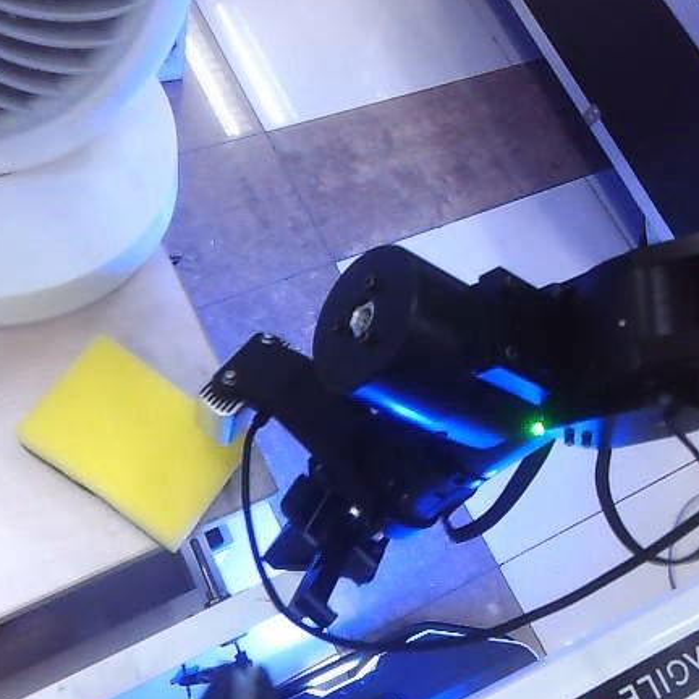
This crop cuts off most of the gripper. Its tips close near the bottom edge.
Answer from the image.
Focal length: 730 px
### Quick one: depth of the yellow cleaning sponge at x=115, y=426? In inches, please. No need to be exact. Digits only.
15

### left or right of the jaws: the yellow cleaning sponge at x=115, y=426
left

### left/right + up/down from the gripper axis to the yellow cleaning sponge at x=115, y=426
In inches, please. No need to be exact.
4 to the left and 5 down

